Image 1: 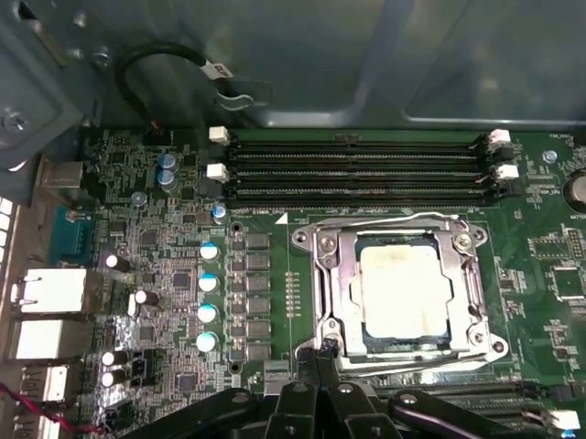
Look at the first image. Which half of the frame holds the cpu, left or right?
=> Right
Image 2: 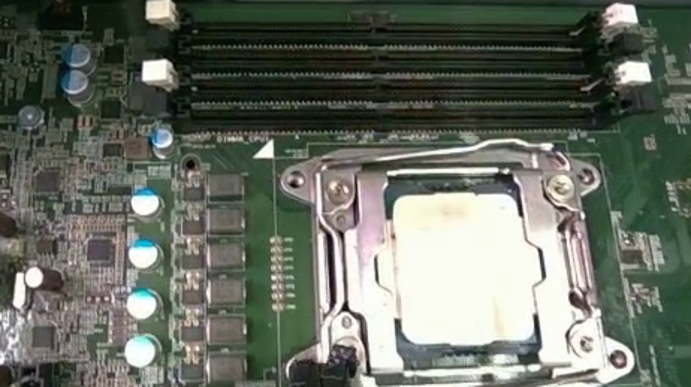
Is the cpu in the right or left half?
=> Right
